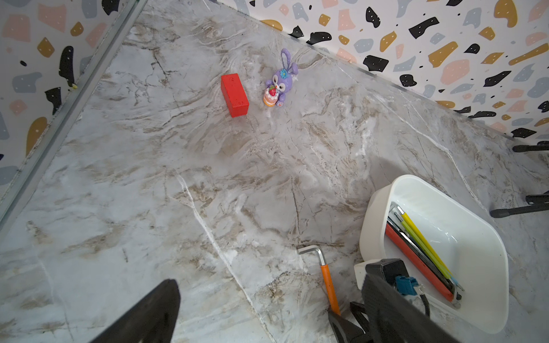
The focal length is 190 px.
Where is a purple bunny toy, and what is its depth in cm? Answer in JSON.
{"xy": [279, 85], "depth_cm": 32.2}
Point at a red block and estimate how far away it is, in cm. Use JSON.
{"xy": [231, 86], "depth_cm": 31.2}
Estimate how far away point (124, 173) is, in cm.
26.5
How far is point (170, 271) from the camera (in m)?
0.250
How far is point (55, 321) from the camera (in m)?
0.211
